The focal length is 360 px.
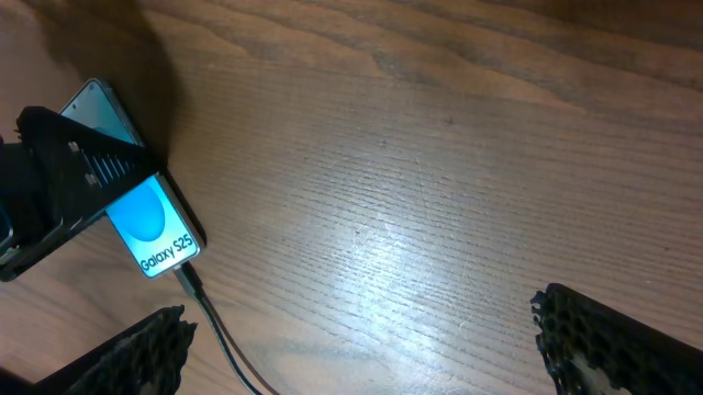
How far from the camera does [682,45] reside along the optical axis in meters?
0.155

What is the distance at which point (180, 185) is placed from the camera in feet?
0.851

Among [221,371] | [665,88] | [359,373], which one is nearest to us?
[665,88]

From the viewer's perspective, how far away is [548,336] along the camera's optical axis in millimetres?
74

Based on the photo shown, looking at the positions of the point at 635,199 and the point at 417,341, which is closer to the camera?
the point at 635,199

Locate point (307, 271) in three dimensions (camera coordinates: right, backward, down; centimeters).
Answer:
(-2.8, -24.5, 5.2)

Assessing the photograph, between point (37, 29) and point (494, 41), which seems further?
point (37, 29)

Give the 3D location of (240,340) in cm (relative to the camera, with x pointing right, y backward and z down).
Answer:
(-8.6, -28.1, 11.5)

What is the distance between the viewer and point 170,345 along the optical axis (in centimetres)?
8.8

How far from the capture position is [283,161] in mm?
229

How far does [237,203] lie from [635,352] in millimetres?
226

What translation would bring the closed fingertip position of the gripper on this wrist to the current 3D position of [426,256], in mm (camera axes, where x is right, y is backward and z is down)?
(48, -120, 2)

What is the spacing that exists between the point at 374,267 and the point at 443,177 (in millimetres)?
72

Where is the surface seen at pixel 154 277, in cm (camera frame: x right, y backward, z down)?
(-15.2, -27.7, 6.4)

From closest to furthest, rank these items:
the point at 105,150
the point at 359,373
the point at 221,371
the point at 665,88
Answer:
the point at 665,88 < the point at 105,150 < the point at 359,373 < the point at 221,371

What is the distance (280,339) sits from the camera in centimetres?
26.8

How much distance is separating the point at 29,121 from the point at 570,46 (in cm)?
27.3

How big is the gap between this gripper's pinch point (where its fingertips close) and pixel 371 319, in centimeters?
15.2

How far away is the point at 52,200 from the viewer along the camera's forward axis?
7.01 inches

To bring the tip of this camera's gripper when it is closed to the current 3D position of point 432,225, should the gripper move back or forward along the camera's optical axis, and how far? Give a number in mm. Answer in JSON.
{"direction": "forward", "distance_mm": 115}

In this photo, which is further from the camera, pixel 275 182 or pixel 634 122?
pixel 275 182

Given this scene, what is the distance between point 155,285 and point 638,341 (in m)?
0.319

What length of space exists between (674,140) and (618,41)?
0.053 m

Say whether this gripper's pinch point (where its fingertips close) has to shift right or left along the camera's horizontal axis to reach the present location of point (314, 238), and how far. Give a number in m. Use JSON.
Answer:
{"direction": "left", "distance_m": 0.022}

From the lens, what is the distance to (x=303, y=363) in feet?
0.876

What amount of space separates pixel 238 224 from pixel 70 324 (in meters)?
0.240

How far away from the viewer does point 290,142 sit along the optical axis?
0.224 metres
